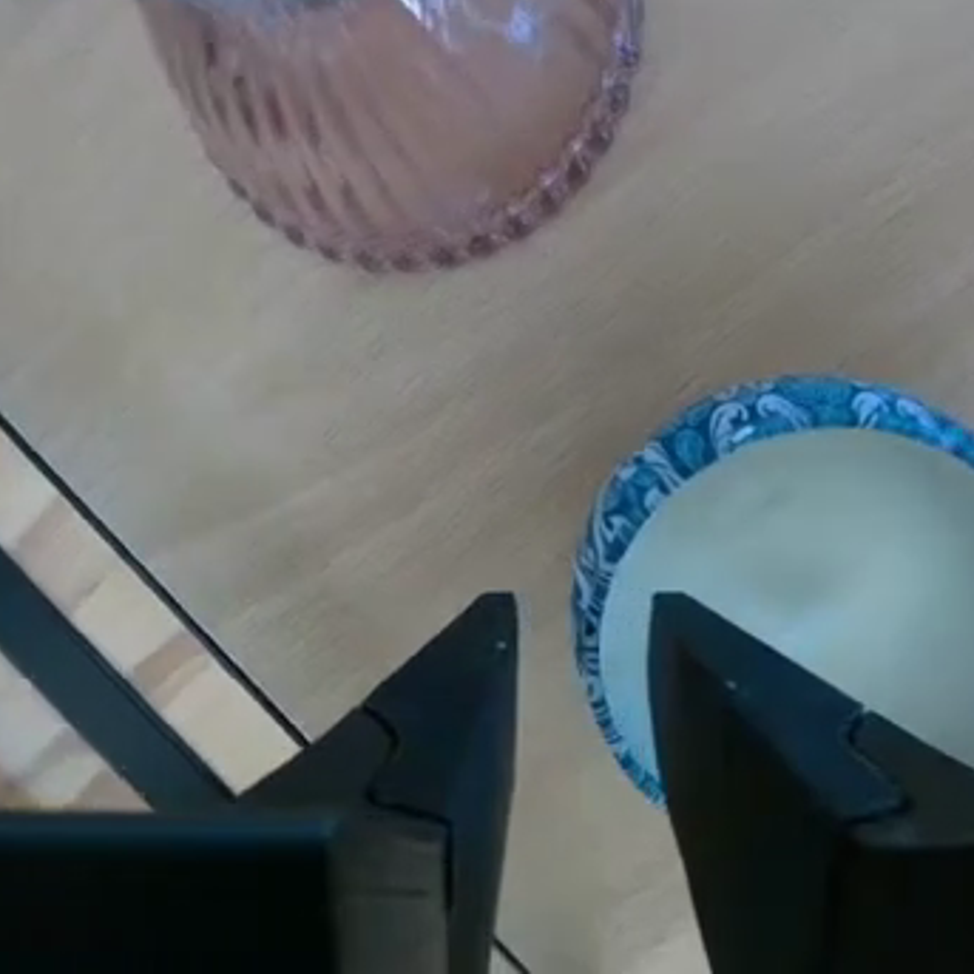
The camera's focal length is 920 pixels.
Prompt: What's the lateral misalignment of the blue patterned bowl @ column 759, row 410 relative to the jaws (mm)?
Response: 21 mm to the right.

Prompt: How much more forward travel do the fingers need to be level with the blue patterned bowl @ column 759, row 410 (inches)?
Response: About 0.3 in.

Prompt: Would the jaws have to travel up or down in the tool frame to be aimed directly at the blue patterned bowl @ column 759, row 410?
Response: Up.

